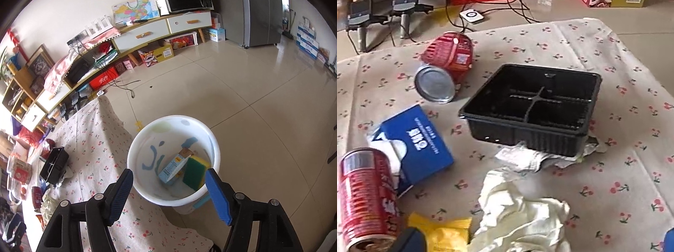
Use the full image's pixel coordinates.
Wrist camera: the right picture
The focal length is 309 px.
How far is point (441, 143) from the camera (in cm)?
28.3
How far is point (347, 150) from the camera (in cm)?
28.4
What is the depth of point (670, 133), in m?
0.342
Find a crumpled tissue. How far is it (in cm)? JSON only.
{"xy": [520, 233], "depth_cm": 21.2}
